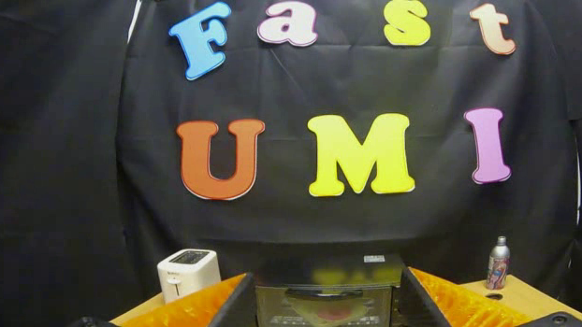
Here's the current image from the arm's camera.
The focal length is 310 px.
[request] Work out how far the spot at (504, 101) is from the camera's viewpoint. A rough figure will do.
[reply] 890 mm
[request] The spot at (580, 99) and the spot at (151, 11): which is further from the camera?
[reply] the spot at (151, 11)
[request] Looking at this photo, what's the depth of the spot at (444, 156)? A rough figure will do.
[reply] 923 mm
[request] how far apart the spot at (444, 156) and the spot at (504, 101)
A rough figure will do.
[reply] 364 mm
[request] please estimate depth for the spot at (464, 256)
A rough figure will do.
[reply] 881 mm
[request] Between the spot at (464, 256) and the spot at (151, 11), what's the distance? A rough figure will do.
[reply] 1710 mm
